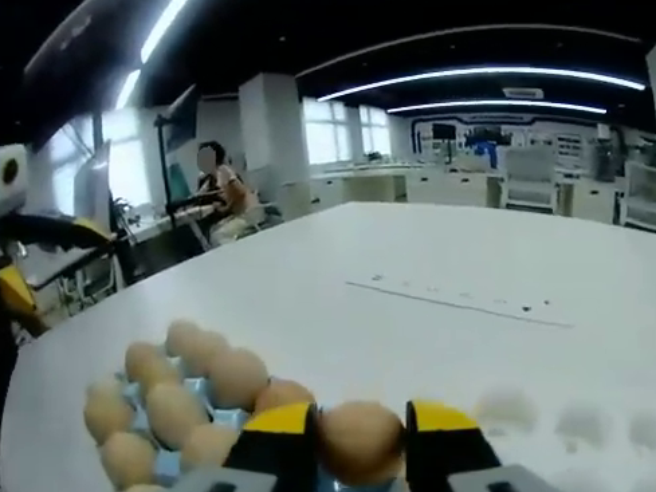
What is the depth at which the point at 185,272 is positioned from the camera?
55.4cm

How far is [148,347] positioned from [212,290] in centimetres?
23.4

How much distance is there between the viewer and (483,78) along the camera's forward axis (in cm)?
435.3

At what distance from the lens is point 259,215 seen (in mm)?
2192

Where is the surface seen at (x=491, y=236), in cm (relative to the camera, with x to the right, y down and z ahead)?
(32.9, -2.5, 50.4)

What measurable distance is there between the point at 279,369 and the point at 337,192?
10.051 feet

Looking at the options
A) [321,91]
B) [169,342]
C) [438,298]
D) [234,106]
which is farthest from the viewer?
[321,91]

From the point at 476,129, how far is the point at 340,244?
5282mm

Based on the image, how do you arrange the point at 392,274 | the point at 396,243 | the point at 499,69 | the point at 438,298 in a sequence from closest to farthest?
the point at 438,298
the point at 392,274
the point at 396,243
the point at 499,69

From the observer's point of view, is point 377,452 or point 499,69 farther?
point 499,69

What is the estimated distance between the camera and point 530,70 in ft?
9.829

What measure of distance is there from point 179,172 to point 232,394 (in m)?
1.766

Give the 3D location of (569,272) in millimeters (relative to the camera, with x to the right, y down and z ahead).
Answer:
(353, 31, 303)

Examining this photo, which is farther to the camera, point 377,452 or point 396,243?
point 396,243

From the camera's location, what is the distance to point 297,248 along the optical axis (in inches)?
23.11

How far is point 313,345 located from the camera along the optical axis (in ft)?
0.857

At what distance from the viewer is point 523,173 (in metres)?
1.792

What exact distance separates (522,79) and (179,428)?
20.893 feet

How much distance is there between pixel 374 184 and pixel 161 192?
10.470 ft

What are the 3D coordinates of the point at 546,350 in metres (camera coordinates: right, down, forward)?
(0.193, 0.090, 0.182)

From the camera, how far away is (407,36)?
9.766 feet

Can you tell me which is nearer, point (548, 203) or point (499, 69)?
point (548, 203)

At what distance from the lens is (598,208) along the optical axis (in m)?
1.404
